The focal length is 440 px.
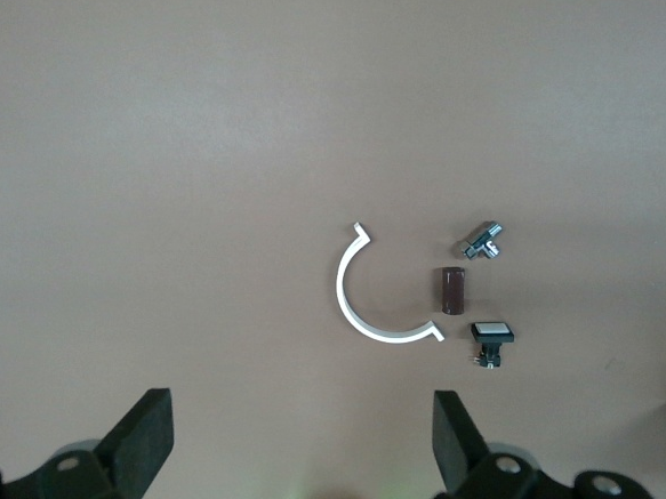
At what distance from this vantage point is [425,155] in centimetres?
58.7

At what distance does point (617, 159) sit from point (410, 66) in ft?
0.969

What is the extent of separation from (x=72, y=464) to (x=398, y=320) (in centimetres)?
55.2

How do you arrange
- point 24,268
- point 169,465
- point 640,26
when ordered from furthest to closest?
point 169,465, point 24,268, point 640,26

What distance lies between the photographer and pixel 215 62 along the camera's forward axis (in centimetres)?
57.9

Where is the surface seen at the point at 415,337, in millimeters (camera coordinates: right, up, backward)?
(113, -121, -610)

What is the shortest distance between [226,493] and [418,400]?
1.128 feet

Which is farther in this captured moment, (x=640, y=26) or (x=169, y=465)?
(x=169, y=465)

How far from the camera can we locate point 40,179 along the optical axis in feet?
2.040

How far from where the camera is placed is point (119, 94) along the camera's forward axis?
594 mm

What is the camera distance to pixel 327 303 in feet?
2.077

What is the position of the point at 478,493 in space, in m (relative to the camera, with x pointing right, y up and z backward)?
(0.031, -0.053, -0.095)

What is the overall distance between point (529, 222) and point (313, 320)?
32.7 centimetres

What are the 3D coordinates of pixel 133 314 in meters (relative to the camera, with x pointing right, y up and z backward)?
(-0.297, -0.097, -0.653)

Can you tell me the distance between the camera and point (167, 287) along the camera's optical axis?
2.106ft

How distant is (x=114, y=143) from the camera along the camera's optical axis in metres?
0.606

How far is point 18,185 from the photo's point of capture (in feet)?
2.050

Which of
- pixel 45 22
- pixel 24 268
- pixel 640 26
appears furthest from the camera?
pixel 24 268

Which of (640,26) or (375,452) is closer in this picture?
(640,26)

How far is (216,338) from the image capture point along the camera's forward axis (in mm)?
653

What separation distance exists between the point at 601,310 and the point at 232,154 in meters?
0.553

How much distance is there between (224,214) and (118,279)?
0.190 metres

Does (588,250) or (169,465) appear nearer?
(588,250)
